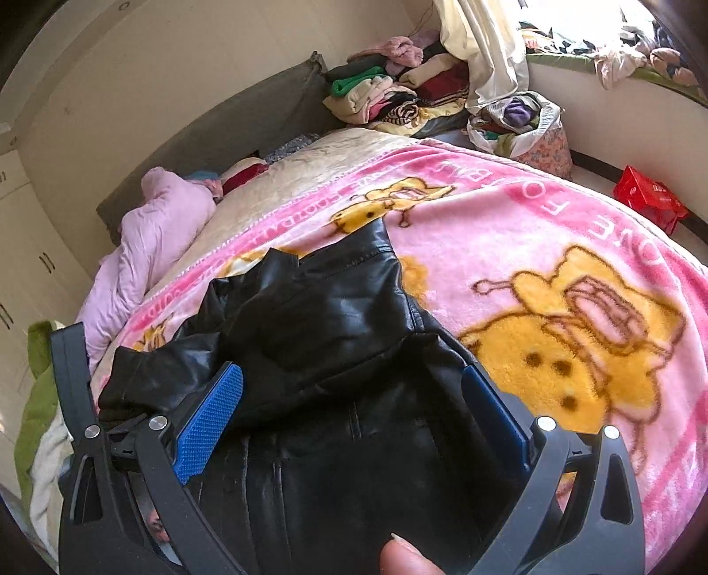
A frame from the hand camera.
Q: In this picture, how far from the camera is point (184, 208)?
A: 900mm.
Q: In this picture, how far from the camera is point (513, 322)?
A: 194mm.
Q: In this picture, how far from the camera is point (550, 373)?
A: 150mm.
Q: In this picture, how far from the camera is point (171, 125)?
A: 1433mm.
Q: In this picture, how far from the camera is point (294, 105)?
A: 1508mm.
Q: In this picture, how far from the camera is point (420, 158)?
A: 541mm.
